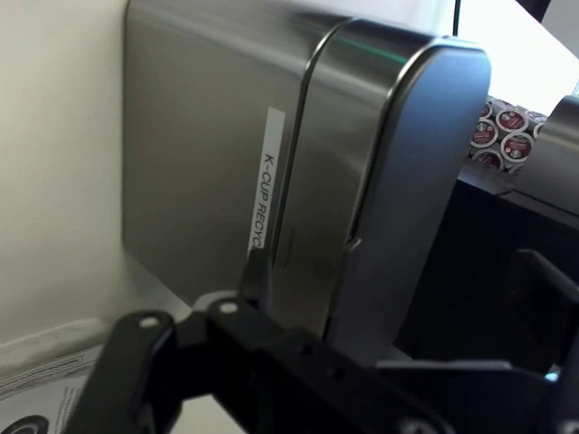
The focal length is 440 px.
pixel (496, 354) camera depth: 19 inches
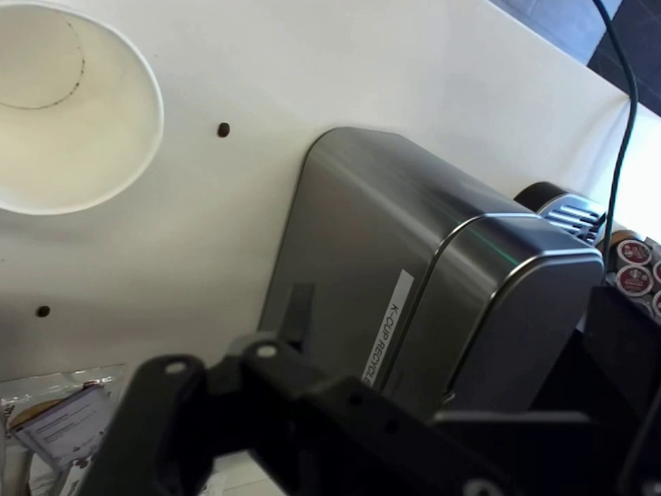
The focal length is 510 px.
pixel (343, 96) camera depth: 16 inches
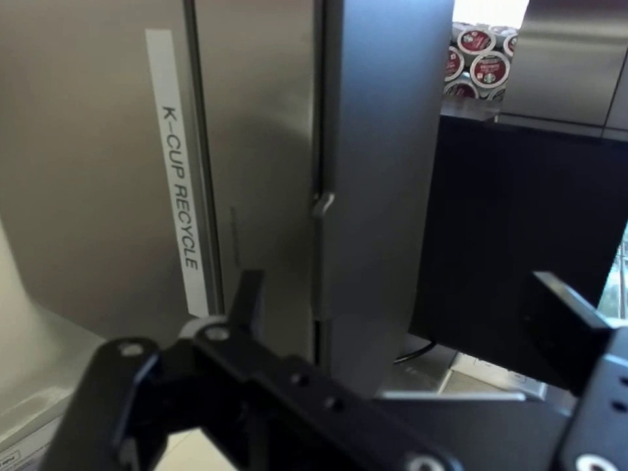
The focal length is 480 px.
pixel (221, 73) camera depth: 6 inches
